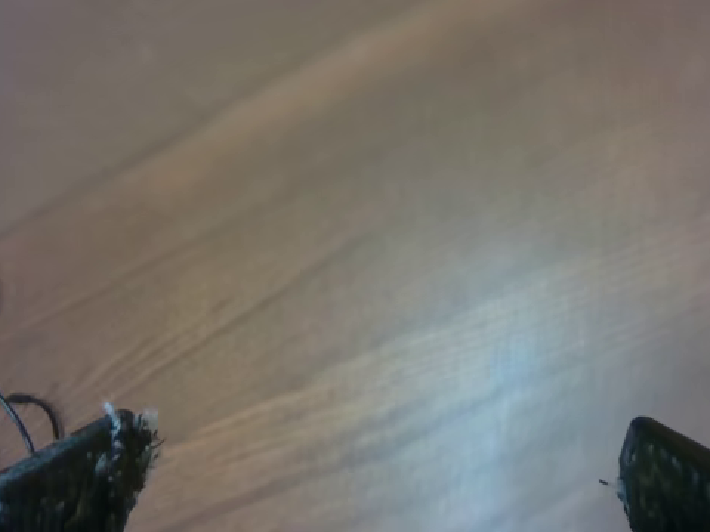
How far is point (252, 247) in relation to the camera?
1.784ft

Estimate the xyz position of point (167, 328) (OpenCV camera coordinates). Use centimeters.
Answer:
(-20.7, 7.0, 55.1)

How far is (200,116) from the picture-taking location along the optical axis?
2.082ft

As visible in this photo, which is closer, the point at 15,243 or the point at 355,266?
the point at 355,266

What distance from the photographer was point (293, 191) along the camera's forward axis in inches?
21.58

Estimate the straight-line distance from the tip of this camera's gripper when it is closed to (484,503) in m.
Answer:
0.338

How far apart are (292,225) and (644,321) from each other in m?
0.355

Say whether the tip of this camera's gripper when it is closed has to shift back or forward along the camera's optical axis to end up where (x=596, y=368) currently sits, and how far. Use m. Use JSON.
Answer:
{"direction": "forward", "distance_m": 0.282}

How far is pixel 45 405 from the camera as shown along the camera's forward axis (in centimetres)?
57.9

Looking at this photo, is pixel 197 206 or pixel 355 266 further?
pixel 197 206

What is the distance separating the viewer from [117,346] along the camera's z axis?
1.867ft

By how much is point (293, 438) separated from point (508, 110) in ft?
1.271

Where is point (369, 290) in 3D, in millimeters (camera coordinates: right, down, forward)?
(15, 24, 474)

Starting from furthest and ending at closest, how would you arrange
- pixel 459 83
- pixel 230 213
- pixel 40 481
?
pixel 230 213, pixel 459 83, pixel 40 481

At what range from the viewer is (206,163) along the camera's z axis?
2.008 ft

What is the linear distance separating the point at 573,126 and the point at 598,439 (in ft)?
0.942

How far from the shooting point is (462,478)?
15.34 inches

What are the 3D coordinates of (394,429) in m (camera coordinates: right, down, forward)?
(0.035, 0.144, 0.423)

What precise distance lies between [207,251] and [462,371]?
32.1 cm

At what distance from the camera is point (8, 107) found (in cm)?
55.2

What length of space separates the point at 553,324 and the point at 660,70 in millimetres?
270

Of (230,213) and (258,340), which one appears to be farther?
(230,213)

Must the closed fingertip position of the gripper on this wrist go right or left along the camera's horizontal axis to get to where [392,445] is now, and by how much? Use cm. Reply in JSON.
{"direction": "right", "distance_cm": 2.7}

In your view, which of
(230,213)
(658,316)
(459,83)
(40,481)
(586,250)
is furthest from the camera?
(230,213)

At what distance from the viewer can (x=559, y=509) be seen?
0.356 meters

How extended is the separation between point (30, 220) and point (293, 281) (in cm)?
43.9

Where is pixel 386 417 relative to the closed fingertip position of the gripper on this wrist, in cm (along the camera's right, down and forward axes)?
(2.2, 10.1, 33.4)
